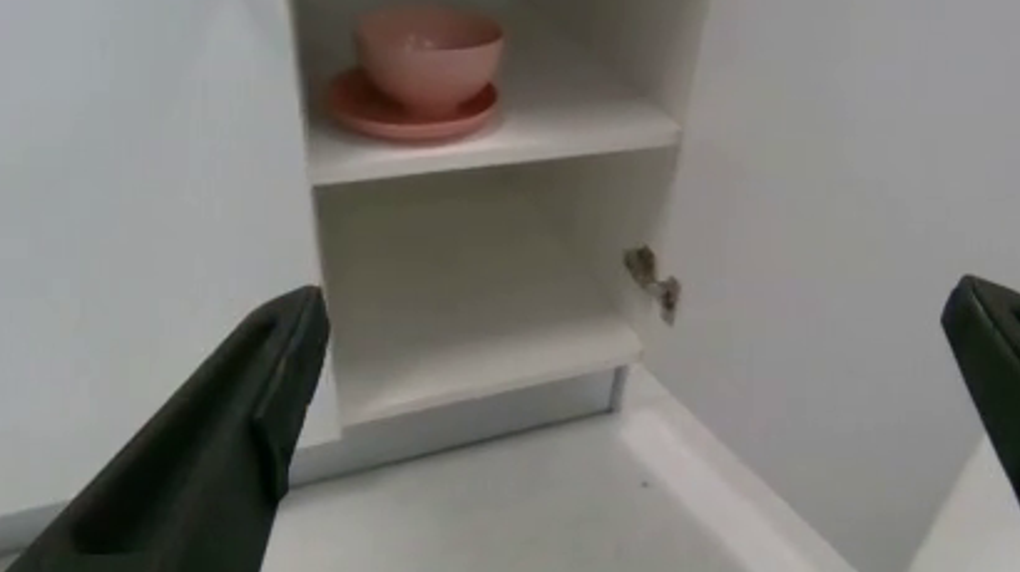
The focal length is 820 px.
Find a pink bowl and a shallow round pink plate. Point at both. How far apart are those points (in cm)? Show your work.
Pink bowl: at (441, 73), depth ≈ 73.7 cm
Shallow round pink plate: at (364, 110), depth ≈ 74.4 cm
Difference in the image plane ≈ 7.9 cm
Depth difference = 74.4 − 73.7 = 0.7 cm
Straight-line distance = √(difference in the image plane² + depth difference²) = √(7.9² + 0.7²) = 7.9 cm
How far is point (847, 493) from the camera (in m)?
0.78
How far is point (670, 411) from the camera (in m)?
1.07
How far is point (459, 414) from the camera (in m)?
0.97
